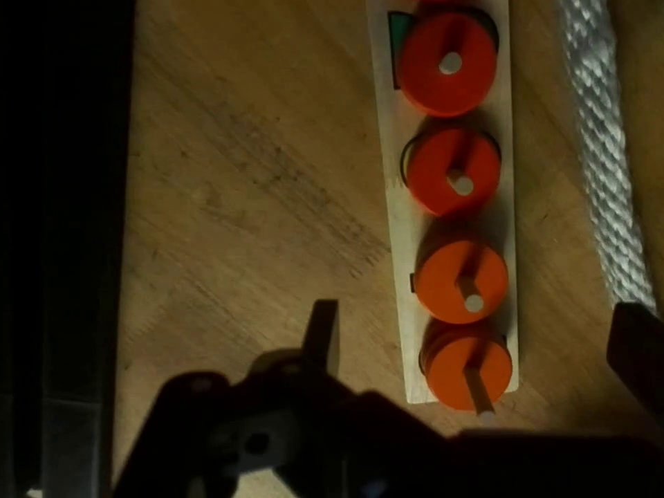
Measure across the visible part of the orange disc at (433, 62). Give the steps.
True span ≈ 3.5 cm
Endpoints: (400, 58), (495, 70)
Apparent span = sqrt((495 - 400)^2 + (70 - 58)^2) = 96 px
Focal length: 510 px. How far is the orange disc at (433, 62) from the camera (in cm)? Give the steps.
Distance from the camera = focal length * true span / apparent span = 510 * 3.5 / 96 = 18.6 cm
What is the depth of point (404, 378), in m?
0.246
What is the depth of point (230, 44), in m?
0.200
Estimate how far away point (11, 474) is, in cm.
23.2
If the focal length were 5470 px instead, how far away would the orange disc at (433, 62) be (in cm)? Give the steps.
Distance from the camera = focal length * true span / apparent span = 5470 * 3.5 / 96 = 199.4 cm
